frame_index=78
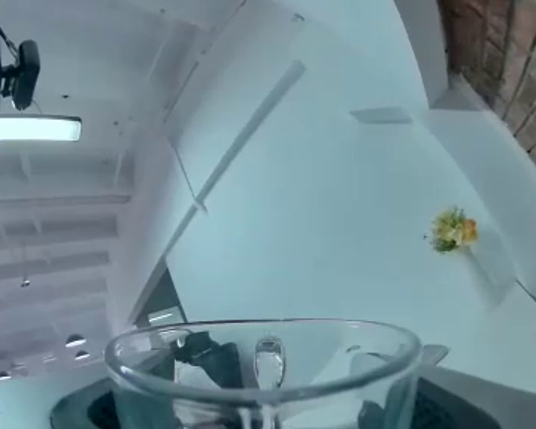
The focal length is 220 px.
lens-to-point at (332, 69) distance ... 883mm
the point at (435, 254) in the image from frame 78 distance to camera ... 749mm
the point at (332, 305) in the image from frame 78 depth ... 1046mm
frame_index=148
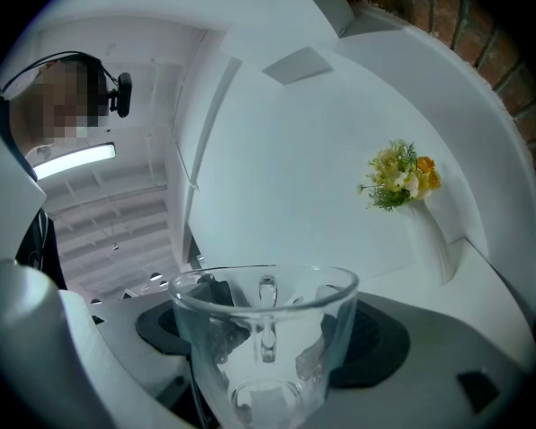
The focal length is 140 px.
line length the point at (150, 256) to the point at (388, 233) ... 6092mm
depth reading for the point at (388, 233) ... 361mm
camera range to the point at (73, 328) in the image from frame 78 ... 3834mm
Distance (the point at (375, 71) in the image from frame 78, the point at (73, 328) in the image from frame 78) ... 6536mm
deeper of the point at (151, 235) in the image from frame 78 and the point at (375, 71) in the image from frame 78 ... The point at (151, 235) in the image from frame 78
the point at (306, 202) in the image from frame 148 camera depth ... 565mm
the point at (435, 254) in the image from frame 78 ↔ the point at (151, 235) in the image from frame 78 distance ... 2596mm
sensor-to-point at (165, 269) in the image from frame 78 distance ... 2553mm
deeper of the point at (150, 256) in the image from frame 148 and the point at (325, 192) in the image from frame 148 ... The point at (150, 256) in the image from frame 148
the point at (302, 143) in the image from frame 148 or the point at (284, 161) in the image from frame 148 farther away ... The point at (284, 161) in the image from frame 148
